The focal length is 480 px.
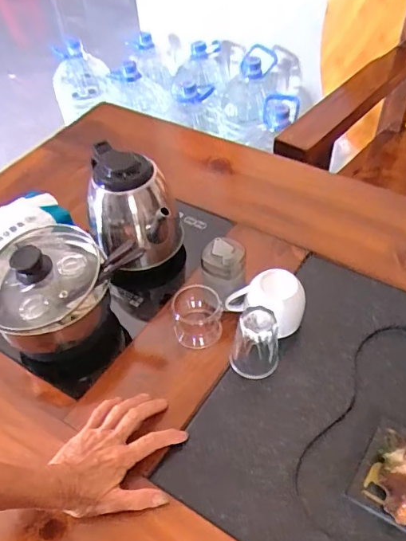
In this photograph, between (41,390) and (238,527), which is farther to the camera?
(41,390)

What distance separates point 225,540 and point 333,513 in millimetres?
113

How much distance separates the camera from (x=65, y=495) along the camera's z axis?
443 millimetres

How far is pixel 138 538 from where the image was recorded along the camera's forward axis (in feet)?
1.477

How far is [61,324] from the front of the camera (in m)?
0.546

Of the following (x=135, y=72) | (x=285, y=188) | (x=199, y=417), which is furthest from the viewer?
(x=135, y=72)

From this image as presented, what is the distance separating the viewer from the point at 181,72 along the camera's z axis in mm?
2067

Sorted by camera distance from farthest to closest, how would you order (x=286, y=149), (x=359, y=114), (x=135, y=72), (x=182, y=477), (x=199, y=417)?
(x=135, y=72) > (x=359, y=114) > (x=286, y=149) > (x=199, y=417) > (x=182, y=477)

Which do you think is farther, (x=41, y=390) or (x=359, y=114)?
(x=359, y=114)

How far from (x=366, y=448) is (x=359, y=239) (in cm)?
34.4

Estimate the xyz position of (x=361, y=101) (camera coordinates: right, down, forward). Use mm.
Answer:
(373, -394, 1168)

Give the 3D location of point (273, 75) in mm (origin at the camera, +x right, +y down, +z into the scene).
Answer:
(271, -740, 1905)

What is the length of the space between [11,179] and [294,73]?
4.530ft

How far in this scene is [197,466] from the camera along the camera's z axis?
504 millimetres

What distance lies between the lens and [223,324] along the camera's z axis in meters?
0.636

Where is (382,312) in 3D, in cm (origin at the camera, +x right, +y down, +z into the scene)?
(23.8, 5.7, 63.2)

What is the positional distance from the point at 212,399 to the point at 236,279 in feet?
0.505

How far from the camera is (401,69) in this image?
1.312 m

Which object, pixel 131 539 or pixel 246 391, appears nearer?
pixel 131 539

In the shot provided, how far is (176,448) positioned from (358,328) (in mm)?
280

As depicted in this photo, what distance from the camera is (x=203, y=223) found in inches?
30.73

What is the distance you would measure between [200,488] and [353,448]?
17.3cm

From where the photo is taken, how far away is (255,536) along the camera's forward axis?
1.465 ft
